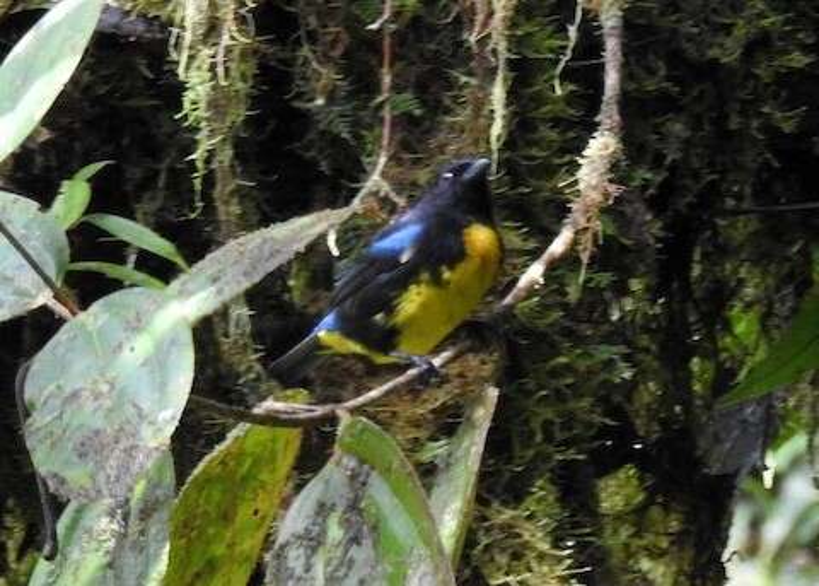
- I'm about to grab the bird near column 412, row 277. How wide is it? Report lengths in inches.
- 2.7 inches
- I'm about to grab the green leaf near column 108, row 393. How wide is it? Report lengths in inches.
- 2.6 inches
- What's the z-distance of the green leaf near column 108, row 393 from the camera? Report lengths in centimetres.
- 92.5 centimetres
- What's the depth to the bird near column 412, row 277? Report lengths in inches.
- 50.5 inches
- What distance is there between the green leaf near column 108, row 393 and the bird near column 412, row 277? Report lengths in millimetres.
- 385 millimetres
